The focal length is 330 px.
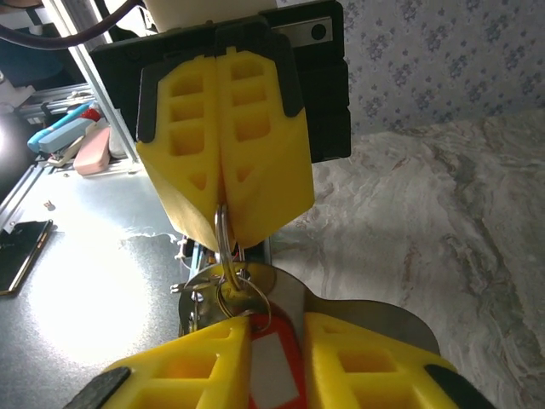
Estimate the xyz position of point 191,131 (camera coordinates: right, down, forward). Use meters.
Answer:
(-0.024, -0.021, 0.097)

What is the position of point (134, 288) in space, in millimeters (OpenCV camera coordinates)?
(-218, 131, 517)

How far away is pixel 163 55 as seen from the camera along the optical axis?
0.129 m

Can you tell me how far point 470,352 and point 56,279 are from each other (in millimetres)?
620

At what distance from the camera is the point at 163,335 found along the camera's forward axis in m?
0.455

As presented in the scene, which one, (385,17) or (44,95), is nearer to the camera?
(385,17)

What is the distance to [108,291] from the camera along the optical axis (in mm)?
520

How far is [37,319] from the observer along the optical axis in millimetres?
501

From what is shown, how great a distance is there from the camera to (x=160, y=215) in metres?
0.628

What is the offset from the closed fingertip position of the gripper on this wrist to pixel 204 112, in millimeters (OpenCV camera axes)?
(-22, -63, 6)

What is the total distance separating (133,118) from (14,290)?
57.3 centimetres

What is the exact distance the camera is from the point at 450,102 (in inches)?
29.37

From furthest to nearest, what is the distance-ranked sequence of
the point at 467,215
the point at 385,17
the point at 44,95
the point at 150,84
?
the point at 44,95, the point at 385,17, the point at 467,215, the point at 150,84

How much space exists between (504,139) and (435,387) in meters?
0.746

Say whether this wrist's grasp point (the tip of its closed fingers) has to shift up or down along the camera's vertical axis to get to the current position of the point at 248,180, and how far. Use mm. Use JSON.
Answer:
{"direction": "up", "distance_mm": 42}

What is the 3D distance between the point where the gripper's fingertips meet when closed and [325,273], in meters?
0.407

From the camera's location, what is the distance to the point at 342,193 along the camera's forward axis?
603 millimetres

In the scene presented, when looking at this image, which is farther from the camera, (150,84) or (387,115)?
(387,115)

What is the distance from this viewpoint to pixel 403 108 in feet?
2.455

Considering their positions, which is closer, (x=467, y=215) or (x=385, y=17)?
(x=467, y=215)

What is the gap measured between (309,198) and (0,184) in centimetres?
94.7

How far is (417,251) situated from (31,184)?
0.837m

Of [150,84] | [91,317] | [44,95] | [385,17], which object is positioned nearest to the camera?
[150,84]

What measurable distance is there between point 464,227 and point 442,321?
0.555 ft

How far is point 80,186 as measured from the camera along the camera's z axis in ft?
2.414

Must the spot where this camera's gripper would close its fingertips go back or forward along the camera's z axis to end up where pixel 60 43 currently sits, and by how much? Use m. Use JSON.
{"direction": "forward", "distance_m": 0.112}

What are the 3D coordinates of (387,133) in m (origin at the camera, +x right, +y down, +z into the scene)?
(0.246, -0.154, 0.715)
